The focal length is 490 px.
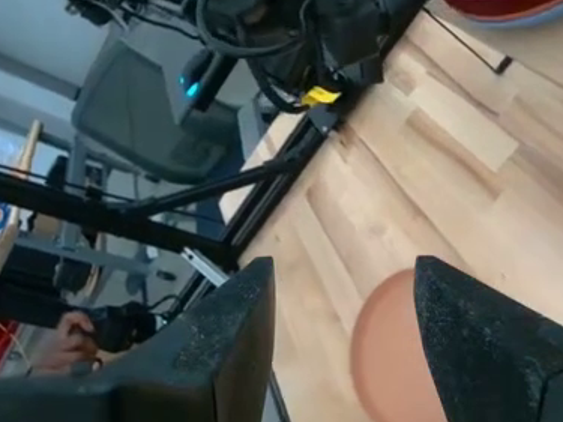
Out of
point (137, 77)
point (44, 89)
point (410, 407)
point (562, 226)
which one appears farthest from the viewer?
point (44, 89)

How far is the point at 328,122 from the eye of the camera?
0.794m

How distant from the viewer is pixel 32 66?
469.2 centimetres

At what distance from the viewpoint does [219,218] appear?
1037mm

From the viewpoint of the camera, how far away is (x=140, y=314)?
3.049 feet

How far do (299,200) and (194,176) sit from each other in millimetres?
1247

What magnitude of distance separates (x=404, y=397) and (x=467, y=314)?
1.670 feet

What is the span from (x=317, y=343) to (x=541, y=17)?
1.613 feet

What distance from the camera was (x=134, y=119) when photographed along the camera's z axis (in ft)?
5.997

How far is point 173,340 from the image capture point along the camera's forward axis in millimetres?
68

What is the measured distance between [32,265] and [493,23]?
2973 mm

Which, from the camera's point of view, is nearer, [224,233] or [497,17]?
[497,17]

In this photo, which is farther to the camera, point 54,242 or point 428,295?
point 54,242

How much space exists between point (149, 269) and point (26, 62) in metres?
2.986

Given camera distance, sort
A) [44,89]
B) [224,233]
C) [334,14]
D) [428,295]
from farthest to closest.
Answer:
[44,89] → [224,233] → [334,14] → [428,295]

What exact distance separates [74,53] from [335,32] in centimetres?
505.7

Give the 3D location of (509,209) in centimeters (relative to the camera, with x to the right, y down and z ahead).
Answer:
(24.5, -0.2, 51.1)

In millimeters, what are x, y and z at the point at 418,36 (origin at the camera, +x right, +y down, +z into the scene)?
(207, -263, 716)

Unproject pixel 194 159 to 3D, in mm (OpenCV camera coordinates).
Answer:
(-349, -206, 1969)

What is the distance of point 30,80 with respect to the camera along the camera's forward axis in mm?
4572

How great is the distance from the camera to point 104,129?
1.855 meters

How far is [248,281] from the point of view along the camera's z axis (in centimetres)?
9.1
